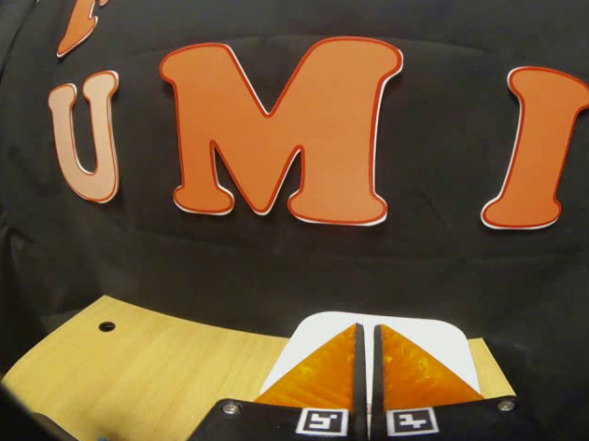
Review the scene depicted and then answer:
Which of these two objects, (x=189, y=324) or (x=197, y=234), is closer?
(x=197, y=234)

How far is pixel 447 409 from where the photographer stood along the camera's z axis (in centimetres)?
6.2

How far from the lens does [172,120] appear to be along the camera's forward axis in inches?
16.90

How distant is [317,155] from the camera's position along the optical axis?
0.402 meters

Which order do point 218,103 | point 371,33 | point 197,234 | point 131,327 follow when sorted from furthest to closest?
point 131,327, point 197,234, point 218,103, point 371,33

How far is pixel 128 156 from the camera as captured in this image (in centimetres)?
48.6

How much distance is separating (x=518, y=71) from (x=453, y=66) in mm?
101

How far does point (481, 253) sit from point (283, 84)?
16.77 inches

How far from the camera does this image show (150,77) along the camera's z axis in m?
0.403

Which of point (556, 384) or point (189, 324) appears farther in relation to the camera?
point (189, 324)

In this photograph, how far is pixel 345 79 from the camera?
0.343 m

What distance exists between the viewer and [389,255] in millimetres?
456

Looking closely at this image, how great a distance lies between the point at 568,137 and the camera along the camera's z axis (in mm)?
285

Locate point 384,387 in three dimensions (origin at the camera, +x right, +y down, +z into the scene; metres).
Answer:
(0.027, 0.069, 0.088)

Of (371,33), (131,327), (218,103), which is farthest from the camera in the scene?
(131,327)

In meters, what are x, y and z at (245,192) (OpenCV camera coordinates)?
(-0.078, -0.048, 0.458)

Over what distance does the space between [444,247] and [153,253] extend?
57.4 centimetres

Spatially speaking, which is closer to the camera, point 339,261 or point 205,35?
point 205,35

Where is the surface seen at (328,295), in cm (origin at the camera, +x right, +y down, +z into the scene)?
(5.7, 15.6, 53.1)

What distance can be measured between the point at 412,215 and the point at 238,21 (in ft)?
1.388

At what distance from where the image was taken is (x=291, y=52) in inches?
13.51

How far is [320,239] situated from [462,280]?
0.261 metres

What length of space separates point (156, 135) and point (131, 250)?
0.324 metres
